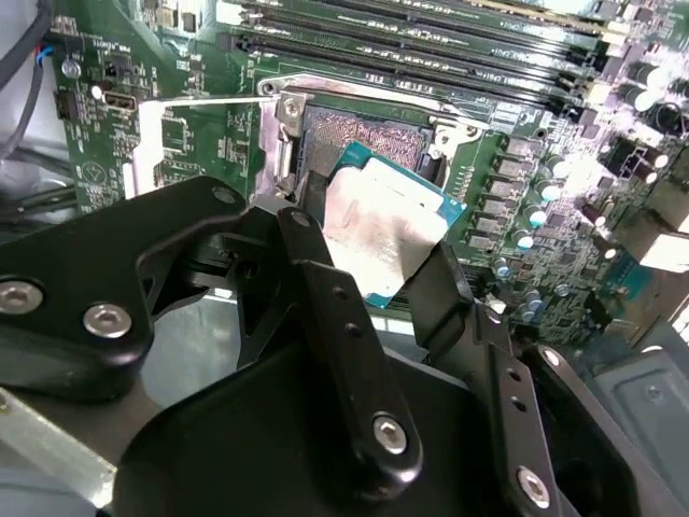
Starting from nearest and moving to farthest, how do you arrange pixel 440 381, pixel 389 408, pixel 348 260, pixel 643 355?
1. pixel 389 408
2. pixel 440 381
3. pixel 348 260
4. pixel 643 355

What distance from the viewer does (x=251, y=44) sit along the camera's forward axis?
17.7 cm

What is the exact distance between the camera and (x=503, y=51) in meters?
0.176

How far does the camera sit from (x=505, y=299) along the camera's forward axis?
23.1cm

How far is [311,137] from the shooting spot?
199mm

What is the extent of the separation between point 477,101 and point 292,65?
0.083m

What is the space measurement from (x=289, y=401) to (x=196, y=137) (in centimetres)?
16.8

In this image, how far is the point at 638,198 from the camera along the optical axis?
21.2 centimetres

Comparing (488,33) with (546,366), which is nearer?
(546,366)

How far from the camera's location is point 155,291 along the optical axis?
0.092 metres

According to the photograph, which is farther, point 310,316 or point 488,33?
point 488,33

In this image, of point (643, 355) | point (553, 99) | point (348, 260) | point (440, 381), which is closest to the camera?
point (440, 381)

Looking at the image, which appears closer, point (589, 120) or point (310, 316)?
point (310, 316)

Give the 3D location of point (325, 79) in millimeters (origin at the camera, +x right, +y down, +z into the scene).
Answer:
(-8, -77, 185)

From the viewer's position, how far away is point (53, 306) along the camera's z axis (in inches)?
2.41

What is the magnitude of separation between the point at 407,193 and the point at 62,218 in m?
0.216

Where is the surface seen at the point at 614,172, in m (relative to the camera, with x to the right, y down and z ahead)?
(0.127, -0.039, 0.198)

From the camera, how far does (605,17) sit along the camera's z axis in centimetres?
16.9

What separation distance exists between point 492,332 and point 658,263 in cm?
13.7

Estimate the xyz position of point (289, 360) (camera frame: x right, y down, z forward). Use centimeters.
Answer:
(-1.0, 1.9, 7.8)

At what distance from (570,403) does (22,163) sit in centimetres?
28.1

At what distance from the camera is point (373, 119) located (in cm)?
19.4

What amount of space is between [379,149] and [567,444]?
5.64 inches
